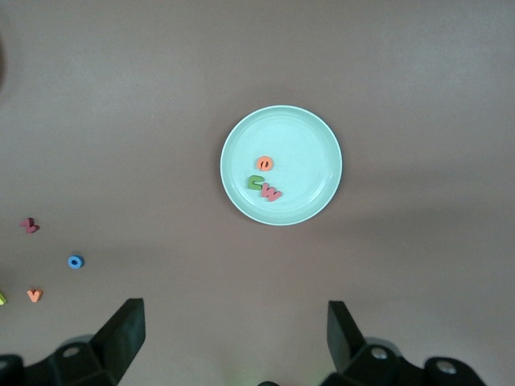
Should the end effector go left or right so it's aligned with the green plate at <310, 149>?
Right.
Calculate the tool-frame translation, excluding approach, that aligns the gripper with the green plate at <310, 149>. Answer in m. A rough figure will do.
Right: 0.10m and up: 0.09m.
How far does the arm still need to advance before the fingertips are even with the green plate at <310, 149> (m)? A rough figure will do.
0.37m.
